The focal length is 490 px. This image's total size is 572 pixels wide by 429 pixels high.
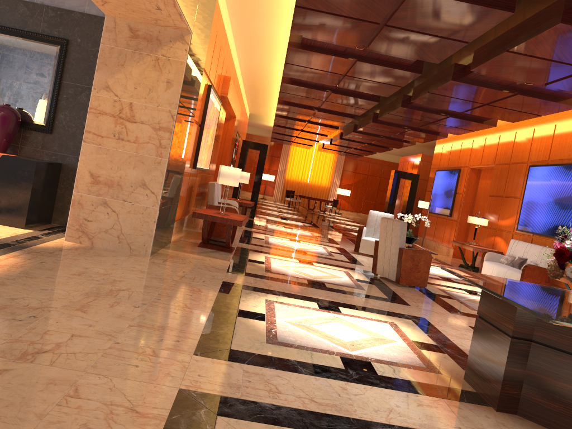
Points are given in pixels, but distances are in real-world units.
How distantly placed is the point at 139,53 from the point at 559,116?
27.9 feet

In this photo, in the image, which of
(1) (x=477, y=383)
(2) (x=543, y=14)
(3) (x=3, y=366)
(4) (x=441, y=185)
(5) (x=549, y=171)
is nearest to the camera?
(3) (x=3, y=366)

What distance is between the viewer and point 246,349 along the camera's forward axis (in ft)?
11.3

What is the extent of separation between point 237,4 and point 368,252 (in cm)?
554

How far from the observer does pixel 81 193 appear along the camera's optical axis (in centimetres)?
592

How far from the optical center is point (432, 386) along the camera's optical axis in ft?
11.2

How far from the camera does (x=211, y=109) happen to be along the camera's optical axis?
29.4ft

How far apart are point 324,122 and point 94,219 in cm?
1045

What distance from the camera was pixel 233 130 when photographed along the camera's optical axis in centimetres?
1380

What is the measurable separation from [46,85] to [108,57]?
156 cm

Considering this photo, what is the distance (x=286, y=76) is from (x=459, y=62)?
341 centimetres

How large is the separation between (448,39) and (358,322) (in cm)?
360

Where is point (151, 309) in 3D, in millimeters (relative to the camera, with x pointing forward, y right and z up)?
(3930, -1067, -909)

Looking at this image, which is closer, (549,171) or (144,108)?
(144,108)

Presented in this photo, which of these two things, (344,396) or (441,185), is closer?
(344,396)

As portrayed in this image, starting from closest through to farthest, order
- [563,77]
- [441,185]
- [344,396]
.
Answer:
[344,396], [563,77], [441,185]

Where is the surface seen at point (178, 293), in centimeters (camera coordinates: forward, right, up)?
(456, -99, -91)

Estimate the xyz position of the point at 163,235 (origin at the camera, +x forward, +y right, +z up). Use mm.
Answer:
(6612, -1630, -544)

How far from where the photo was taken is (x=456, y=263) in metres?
12.6

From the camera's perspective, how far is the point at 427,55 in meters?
6.79

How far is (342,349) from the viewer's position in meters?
3.85

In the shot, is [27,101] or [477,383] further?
[27,101]

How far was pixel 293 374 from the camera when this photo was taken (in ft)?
10.3
